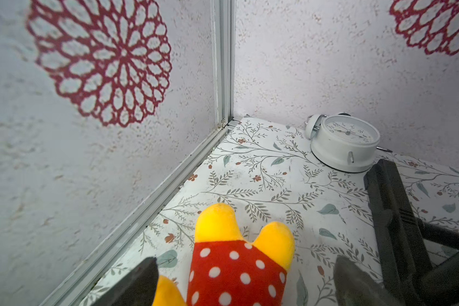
Prompt: Am I, at my fingertips, closer than 40cm to the white alarm clock located at [345, 143]? Answer in JSON.
Response: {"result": true}

